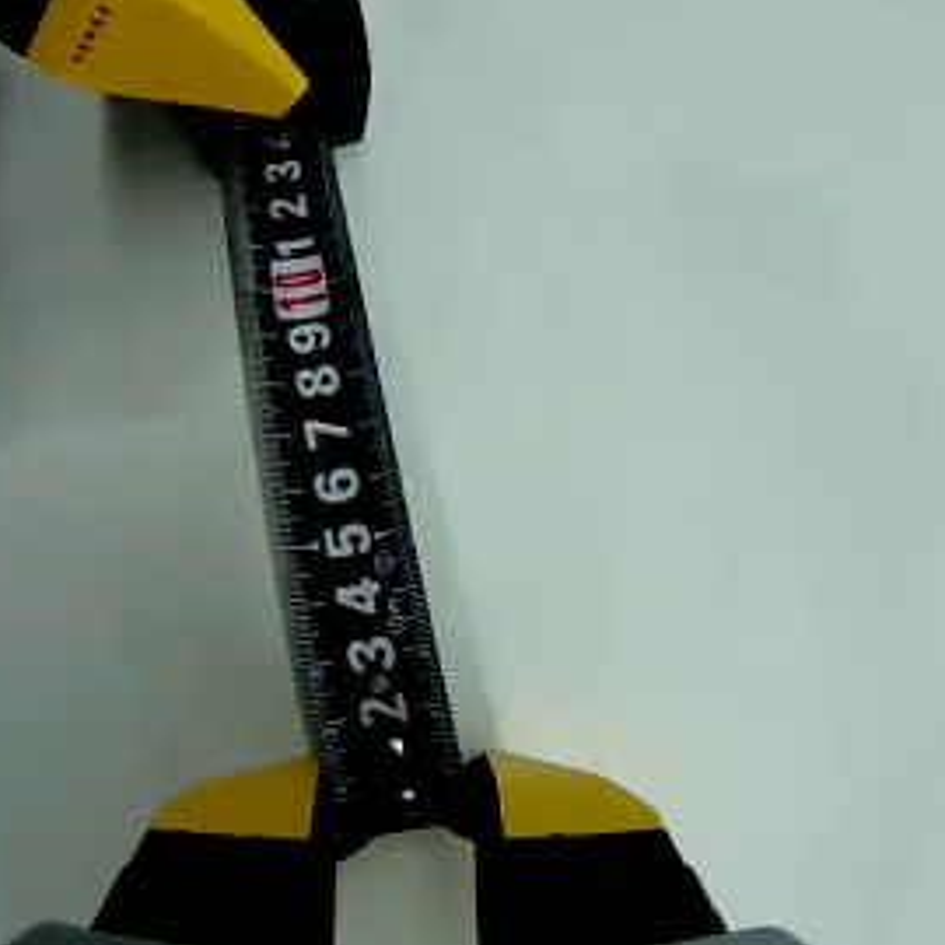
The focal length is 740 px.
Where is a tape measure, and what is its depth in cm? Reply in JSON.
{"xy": [351, 586], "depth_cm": 12.0}
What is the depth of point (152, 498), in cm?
14.2
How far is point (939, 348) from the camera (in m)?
0.14
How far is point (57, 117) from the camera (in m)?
0.17
